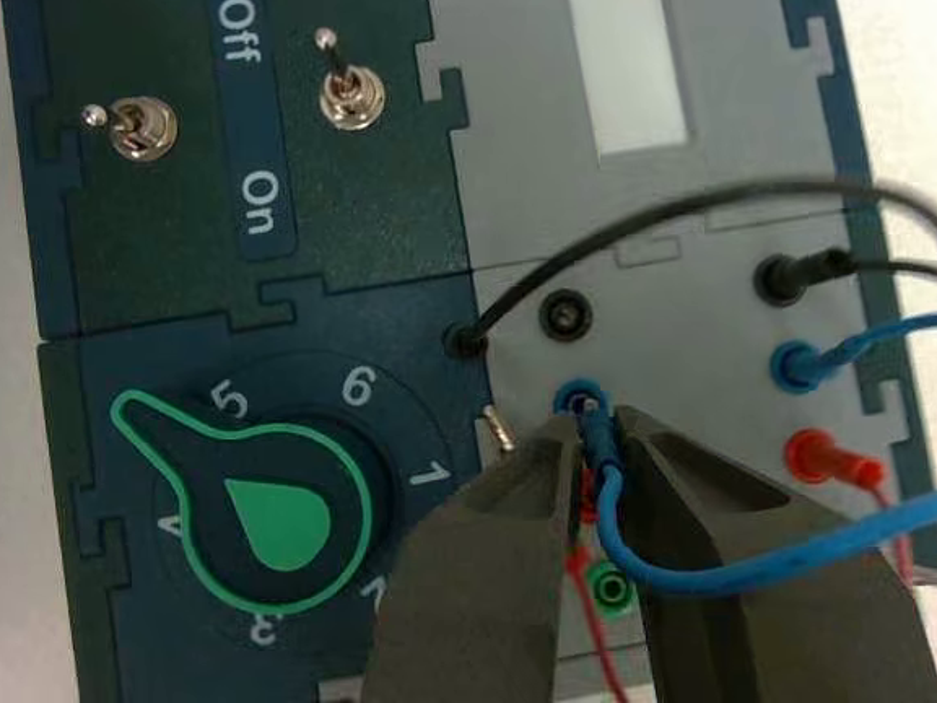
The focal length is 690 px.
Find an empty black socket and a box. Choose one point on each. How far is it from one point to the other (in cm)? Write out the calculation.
Empty black socket: pixel (565, 314), depth ~ 17.5 cm
Box: pixel (687, 282), depth ~ 17.8 cm
Offset across the image ~ 3.3 cm
Depth offset = 17.8 - 17.5 = 0.3 cm
Total distance = sqrt(offset across the image**2 + depth offset**2) = sqrt(3.3**2 + 0.3**2) = 3.3 cm
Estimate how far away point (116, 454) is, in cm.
16.8
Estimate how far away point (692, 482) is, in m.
0.100
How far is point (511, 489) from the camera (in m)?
0.097
